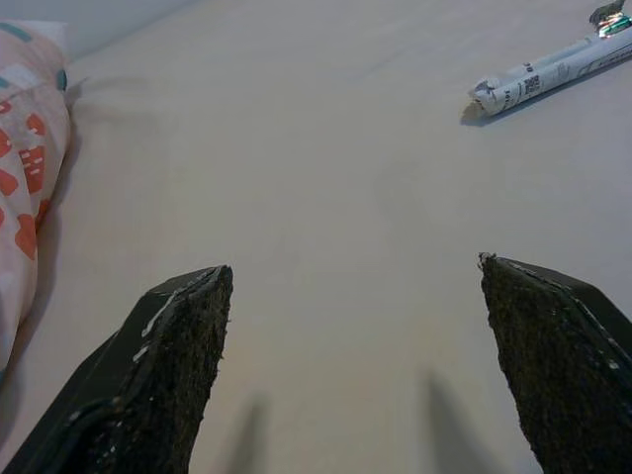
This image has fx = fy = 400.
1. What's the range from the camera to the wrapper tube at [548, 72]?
9.6 in
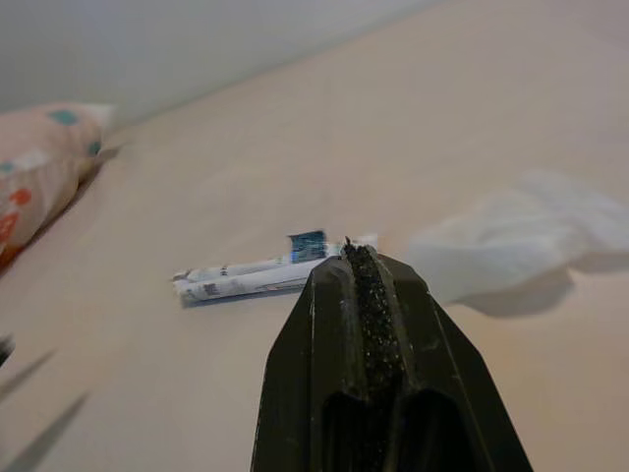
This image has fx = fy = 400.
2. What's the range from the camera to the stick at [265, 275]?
10.2 in
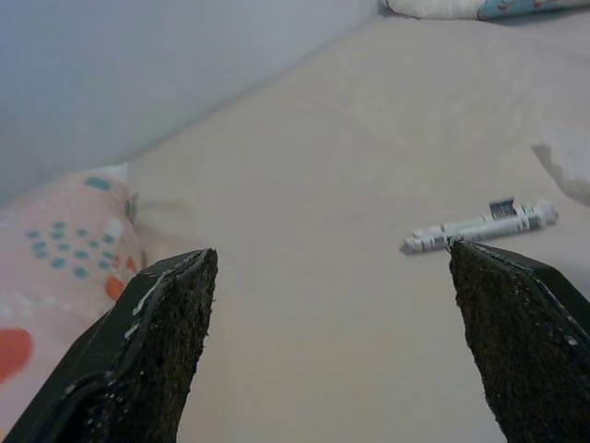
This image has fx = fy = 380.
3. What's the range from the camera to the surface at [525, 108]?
20.2 in
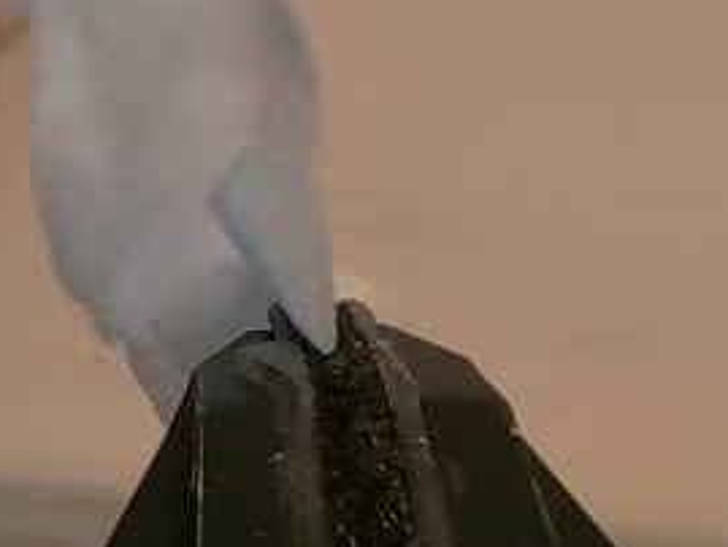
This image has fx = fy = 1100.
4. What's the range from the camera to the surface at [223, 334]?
4.2 in
